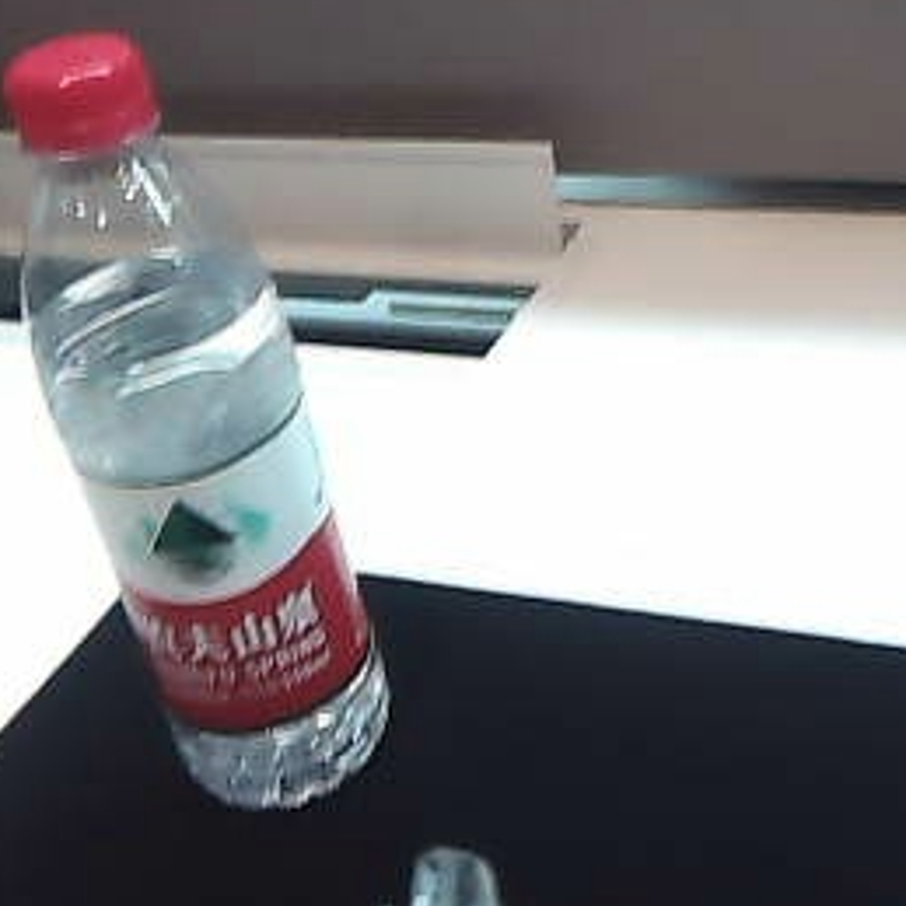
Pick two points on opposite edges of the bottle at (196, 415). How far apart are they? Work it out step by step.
True size ≈ 6.1 cm
Edge pixels: (72, 461), (302, 377)
Size in the image = √((302 - 72)² + (461 - 377)²) = 245 px
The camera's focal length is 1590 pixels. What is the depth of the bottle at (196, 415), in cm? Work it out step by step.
Depth = focal length · true size / size in the image = 1590 · 6.1 / 245 = 39.6 cm
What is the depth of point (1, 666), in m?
0.550
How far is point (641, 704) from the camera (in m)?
0.478
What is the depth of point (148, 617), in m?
0.430
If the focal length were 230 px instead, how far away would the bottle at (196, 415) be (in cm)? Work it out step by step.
Depth = focal length · true size / size in the image = 230 · 6.1 / 245 = 5.7 cm
